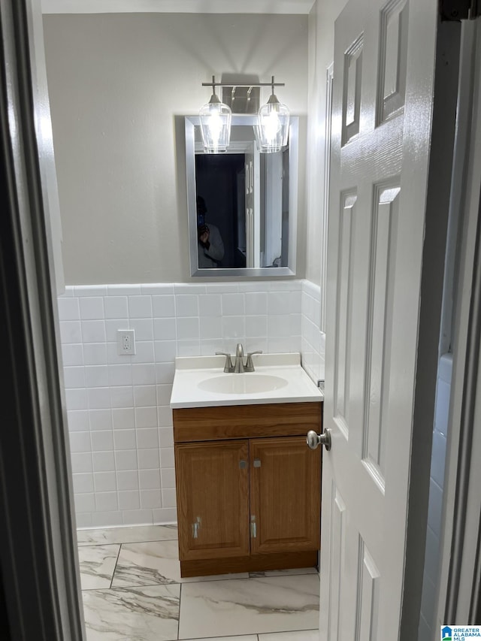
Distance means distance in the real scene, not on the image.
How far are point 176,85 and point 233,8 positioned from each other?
423 millimetres

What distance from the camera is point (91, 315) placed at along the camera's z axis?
2484mm

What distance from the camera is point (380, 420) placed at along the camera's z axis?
106 centimetres

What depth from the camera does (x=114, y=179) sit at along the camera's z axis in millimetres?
2389

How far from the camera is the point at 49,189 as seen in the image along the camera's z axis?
65 cm

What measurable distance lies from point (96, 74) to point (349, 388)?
194 cm

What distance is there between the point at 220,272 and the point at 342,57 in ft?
4.56

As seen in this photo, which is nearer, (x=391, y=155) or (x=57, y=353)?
(x=57, y=353)

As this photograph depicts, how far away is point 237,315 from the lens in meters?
2.57

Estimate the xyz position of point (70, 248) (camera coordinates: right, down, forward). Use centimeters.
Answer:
(-85, -36, 244)

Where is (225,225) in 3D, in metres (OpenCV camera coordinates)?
(-0.08, -0.48, 2.47)

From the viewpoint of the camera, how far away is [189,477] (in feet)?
7.11

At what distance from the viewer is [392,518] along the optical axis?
949 millimetres

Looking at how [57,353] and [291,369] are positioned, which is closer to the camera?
[57,353]

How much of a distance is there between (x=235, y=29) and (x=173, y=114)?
1.59 ft

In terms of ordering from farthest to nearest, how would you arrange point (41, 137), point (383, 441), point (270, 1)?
point (270, 1), point (383, 441), point (41, 137)

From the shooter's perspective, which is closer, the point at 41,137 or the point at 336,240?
the point at 41,137

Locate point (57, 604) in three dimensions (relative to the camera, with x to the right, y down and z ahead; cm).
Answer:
(-24, 37, 64)

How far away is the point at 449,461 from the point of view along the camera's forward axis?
81 cm

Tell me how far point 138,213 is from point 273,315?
2.84ft

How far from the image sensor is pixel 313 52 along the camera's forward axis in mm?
2273

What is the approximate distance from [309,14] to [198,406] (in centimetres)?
189

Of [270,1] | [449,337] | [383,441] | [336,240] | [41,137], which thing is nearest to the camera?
[41,137]
